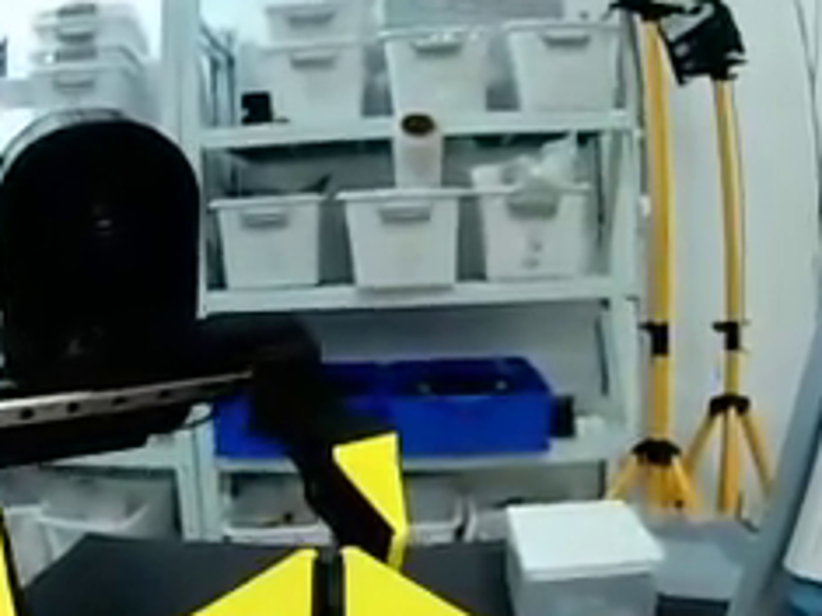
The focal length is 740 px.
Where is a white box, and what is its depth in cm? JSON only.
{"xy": [267, 232], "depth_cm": 187.2}
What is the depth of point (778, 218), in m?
2.170
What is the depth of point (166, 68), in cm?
185.7
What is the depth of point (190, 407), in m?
0.239
